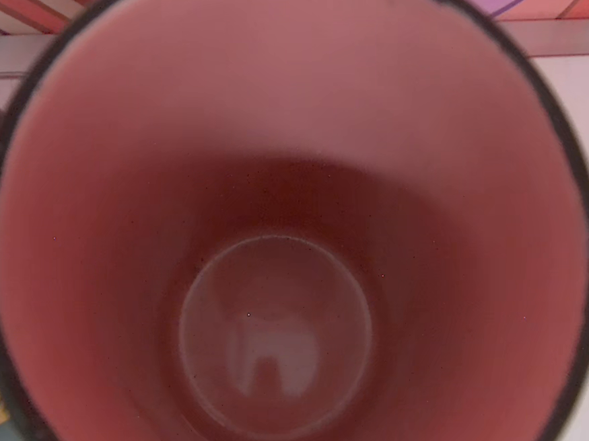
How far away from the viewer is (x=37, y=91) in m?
0.06

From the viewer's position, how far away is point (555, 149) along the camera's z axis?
0.06m

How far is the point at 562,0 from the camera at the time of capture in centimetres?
24.7

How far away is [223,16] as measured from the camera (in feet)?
0.24

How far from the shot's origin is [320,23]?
0.249 ft

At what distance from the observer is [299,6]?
0.07 meters

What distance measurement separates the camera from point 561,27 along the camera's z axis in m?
0.25

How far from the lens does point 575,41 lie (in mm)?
246
